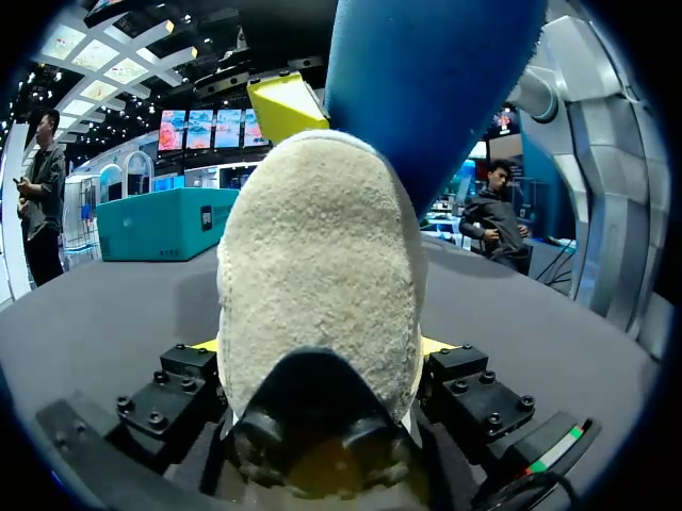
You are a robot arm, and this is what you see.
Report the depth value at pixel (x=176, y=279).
approx. 28 centimeters
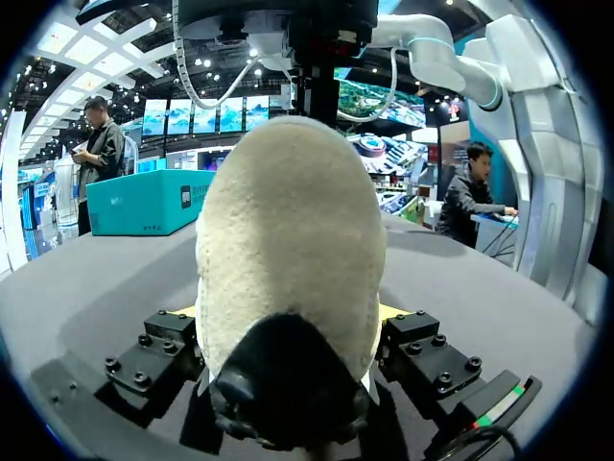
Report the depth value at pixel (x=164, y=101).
approx. 355 centimeters
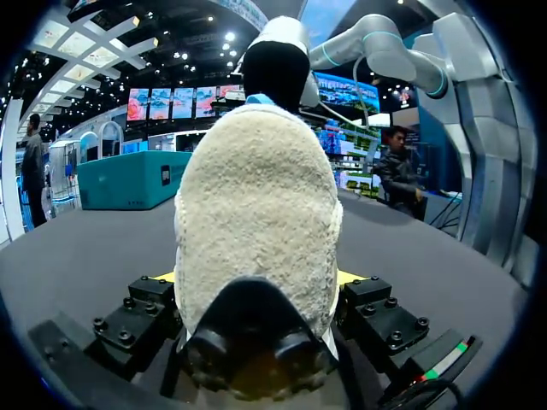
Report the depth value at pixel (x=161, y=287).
approx. 7 centimeters
